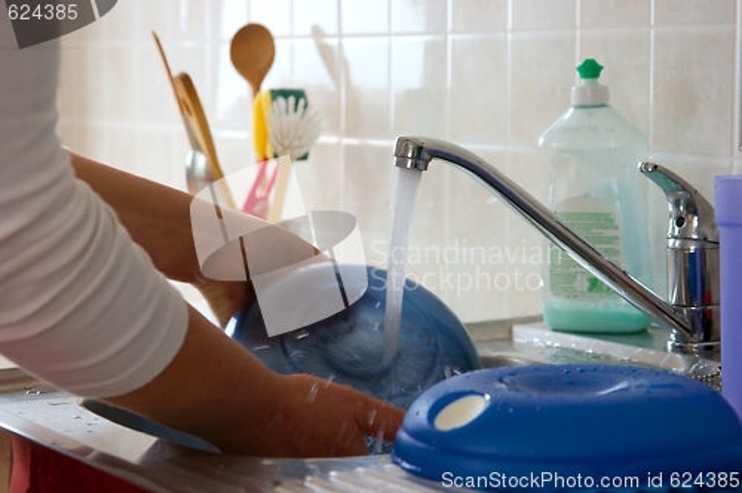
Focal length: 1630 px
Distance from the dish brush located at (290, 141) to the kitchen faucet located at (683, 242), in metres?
Approximately 0.540 m
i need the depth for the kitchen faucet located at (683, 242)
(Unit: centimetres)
Approximately 114.1 cm
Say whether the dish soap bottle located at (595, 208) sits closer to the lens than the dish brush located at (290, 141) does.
Yes
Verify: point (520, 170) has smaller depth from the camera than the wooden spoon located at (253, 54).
Yes
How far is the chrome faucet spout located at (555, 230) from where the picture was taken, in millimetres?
Approximately 1091 mm
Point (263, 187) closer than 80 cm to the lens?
No
